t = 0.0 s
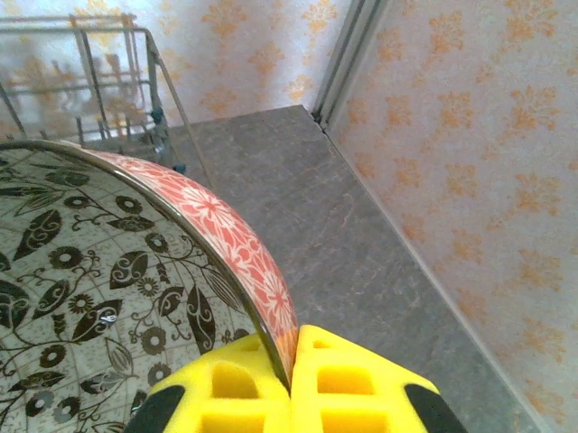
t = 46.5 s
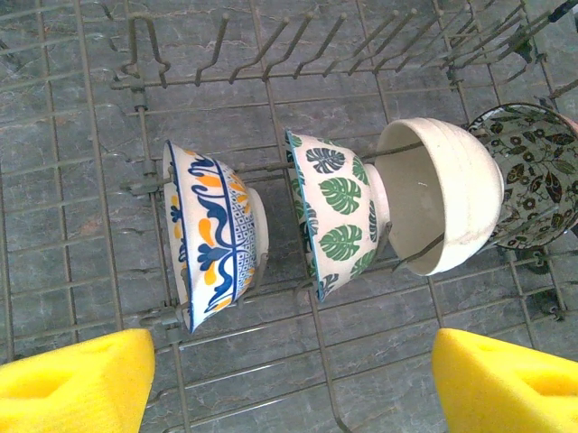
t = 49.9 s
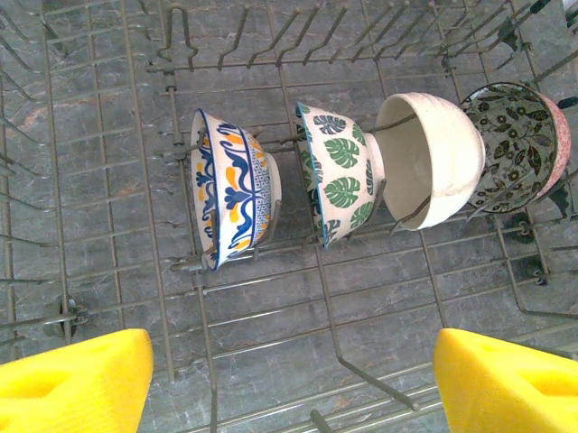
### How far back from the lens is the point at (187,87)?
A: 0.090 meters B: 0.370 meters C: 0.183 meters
B

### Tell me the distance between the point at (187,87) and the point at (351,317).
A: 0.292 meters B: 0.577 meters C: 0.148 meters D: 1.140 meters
A

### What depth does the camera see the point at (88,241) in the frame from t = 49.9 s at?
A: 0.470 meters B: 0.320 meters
B

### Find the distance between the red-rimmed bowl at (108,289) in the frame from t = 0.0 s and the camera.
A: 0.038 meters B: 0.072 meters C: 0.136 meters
C

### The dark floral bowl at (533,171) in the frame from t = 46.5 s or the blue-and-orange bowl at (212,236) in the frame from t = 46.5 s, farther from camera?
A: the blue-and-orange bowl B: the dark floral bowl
B

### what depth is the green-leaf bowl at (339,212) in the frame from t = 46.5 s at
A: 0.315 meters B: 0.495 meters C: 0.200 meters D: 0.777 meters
C

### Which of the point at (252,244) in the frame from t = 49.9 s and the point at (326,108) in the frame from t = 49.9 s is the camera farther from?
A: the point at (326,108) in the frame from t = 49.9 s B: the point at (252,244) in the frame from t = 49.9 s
A

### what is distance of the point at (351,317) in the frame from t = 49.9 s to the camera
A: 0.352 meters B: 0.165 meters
A

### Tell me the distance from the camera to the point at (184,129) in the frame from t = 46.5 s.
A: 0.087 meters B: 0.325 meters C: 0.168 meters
B

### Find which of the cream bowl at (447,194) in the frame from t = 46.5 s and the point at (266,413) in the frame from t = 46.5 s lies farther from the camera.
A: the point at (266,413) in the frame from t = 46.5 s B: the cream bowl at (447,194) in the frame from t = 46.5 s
A

